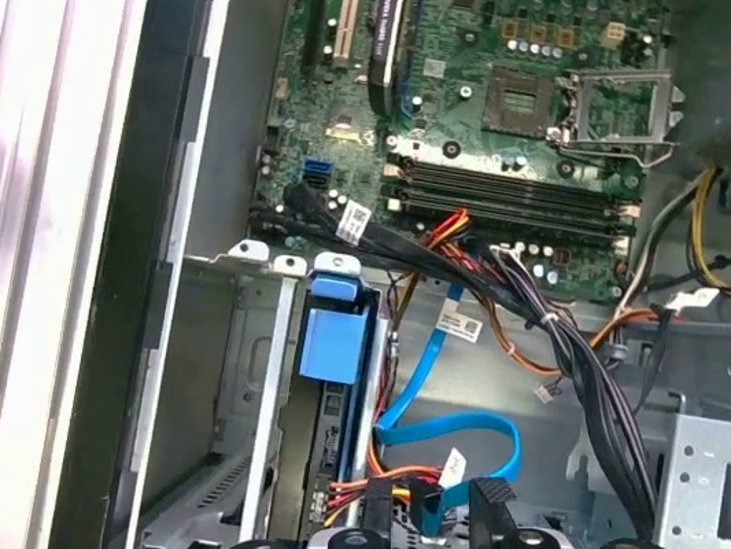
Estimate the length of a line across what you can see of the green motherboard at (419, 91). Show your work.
True span ≈ 24.4 cm
Endpoints: (278, 66), (662, 135)
Span in pixels = √((662 - 278)² + (135 - 66)²) = 390 px
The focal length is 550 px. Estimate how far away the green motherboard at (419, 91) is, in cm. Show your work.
Depth = focal length × true span / span in pixels = 550 × 24.4 / 390 = 34.4 cm
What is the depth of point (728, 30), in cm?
28.9
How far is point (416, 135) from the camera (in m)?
0.35
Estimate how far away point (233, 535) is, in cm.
22.9
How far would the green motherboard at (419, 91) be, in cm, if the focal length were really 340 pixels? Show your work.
Depth = focal length × true span / span in pixels = 340 × 24.4 / 390 = 21.3 cm
